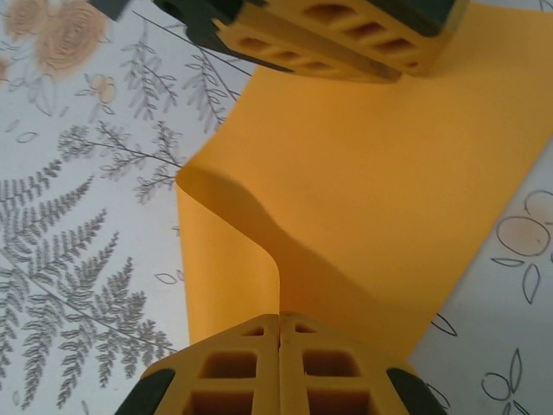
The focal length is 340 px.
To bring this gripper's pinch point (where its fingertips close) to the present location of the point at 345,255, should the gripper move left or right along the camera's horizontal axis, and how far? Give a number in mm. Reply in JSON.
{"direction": "right", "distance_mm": 21}

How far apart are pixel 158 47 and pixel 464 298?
0.512 feet

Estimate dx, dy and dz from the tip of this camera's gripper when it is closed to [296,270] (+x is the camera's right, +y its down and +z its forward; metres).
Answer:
(0.006, -0.014, 0.017)

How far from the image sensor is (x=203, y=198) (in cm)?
12.3

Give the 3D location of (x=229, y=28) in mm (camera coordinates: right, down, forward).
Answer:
(-12, -45, 85)

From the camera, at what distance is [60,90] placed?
0.167 m

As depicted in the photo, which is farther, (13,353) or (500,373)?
(13,353)

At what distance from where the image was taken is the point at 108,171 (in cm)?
14.6

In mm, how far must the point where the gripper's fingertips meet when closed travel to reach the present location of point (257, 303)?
11

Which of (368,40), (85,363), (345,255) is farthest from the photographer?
(85,363)

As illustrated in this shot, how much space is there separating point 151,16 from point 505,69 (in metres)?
0.148

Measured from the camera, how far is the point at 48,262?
0.146 m

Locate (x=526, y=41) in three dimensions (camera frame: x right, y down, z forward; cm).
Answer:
(7.7, -5.1, 10.5)

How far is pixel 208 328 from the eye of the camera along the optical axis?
0.341 ft

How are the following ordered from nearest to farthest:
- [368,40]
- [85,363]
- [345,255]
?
[368,40], [345,255], [85,363]

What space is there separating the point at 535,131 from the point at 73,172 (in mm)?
176

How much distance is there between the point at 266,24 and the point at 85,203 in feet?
0.365

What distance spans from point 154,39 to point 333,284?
5.28 inches

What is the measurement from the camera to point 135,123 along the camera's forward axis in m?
0.147

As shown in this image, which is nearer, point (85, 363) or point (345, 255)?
point (345, 255)

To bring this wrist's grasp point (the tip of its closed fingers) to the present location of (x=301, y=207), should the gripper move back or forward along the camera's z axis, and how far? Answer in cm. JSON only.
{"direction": "forward", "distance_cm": 2.1}

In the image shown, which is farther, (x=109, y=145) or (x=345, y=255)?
(x=109, y=145)

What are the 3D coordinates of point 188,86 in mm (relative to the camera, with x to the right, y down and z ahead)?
(-37, -51, 143)

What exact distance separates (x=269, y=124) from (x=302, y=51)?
0.112 feet

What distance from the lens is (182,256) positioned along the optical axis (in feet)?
0.377

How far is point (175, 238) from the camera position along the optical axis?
130 millimetres

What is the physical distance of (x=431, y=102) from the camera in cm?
10.9
